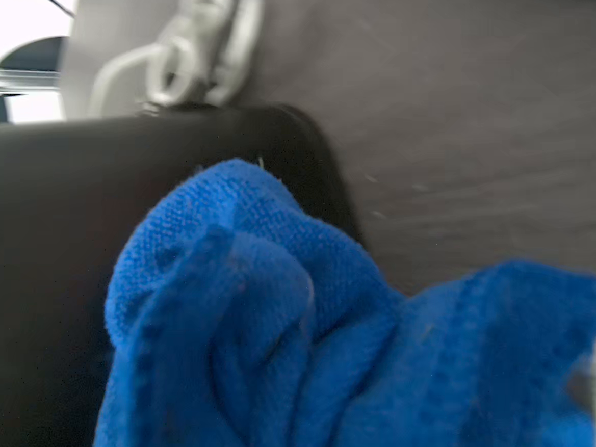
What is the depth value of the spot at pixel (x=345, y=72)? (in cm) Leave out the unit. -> 14.3
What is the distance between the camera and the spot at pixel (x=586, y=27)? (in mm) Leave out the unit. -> 91
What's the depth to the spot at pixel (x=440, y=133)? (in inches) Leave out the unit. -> 4.8
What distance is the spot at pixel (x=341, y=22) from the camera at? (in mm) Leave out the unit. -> 140
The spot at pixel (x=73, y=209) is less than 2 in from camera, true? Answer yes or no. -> no
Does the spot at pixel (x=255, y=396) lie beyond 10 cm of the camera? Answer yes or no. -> no
